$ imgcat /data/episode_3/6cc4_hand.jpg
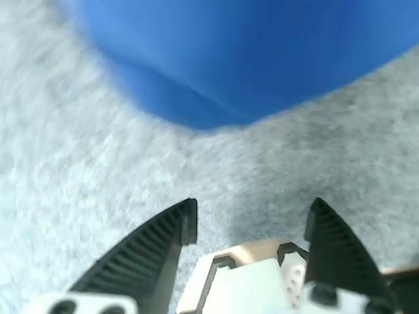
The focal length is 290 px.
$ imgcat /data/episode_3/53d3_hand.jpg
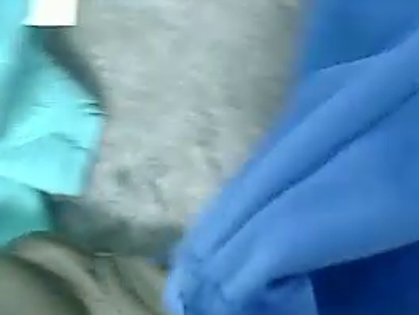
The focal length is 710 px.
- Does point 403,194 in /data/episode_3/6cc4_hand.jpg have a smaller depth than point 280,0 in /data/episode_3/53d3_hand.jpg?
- yes
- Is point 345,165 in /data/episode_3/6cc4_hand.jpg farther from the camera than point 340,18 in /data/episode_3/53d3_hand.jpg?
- no
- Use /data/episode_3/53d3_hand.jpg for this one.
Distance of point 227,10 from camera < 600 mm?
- yes
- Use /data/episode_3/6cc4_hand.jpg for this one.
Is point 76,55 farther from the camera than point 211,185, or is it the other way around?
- point 211,185
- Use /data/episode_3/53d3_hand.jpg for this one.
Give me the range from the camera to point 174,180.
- ~276 mm
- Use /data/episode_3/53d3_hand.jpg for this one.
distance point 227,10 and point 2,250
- ~120 mm
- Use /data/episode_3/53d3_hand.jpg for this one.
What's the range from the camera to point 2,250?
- ~258 mm
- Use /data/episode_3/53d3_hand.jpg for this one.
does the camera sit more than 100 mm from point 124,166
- yes
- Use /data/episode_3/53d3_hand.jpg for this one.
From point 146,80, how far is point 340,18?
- ~79 mm
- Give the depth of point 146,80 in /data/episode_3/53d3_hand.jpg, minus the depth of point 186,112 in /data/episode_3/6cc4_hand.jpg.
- 86 mm
